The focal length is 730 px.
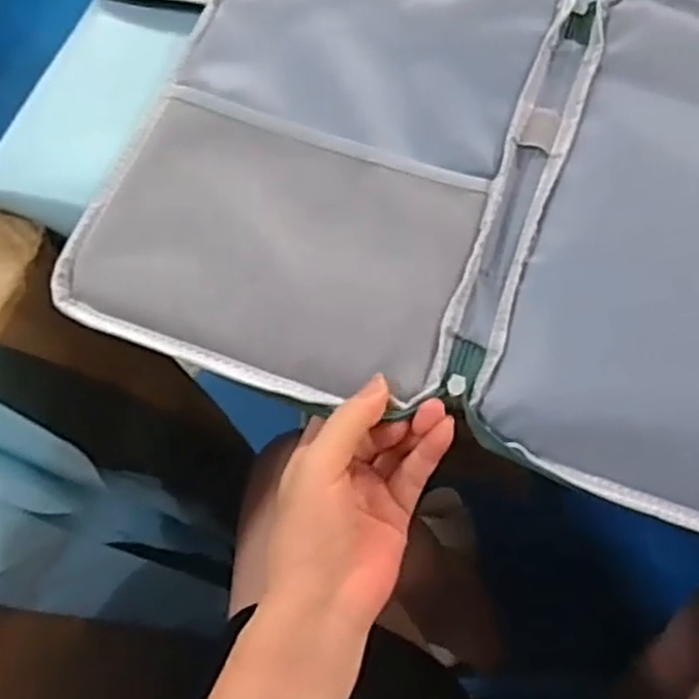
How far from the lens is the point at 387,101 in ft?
1.436

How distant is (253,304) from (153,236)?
0.225 feet

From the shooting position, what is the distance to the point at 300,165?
0.440 m

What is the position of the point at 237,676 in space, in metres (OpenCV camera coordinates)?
(-0.046, 0.143, 0.343)

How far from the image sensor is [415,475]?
15.28 inches

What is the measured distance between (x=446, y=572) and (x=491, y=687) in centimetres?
16.3

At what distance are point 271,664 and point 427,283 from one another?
21.0cm

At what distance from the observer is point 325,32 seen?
0.454m

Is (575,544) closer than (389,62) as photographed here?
No

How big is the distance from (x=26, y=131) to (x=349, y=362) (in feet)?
0.913

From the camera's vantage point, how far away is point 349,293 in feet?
1.410

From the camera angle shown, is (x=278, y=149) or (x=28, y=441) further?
(x=28, y=441)

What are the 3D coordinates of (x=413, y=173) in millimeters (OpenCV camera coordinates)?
(40, -105, 427)

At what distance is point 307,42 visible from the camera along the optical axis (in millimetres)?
455

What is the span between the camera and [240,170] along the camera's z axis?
44.2cm

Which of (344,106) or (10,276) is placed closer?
(344,106)

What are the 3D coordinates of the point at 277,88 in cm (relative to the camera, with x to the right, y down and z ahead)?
(-4.2, -16.1, 44.9)

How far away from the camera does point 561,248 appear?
0.404 m

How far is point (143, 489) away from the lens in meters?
0.615

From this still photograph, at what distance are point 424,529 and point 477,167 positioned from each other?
2.311ft

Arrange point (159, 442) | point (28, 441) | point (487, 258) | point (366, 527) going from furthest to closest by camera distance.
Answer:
point (159, 442)
point (28, 441)
point (487, 258)
point (366, 527)

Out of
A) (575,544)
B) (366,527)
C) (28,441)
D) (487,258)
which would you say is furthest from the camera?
(575,544)

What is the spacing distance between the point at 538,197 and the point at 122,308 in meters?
0.242
